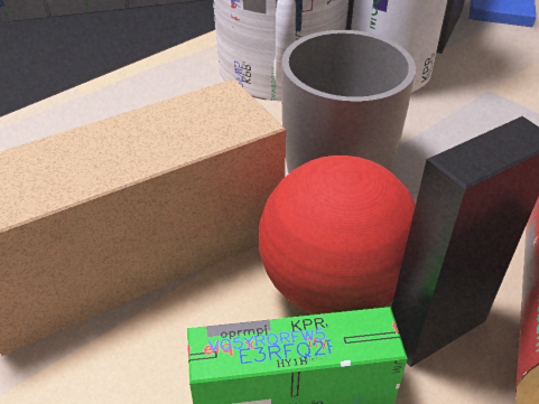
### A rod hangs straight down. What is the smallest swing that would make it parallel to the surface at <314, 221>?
53 degrees

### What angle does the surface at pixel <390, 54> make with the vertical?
1 degree

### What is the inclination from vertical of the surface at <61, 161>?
90 degrees

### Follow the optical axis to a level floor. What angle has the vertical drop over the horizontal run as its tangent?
43 degrees

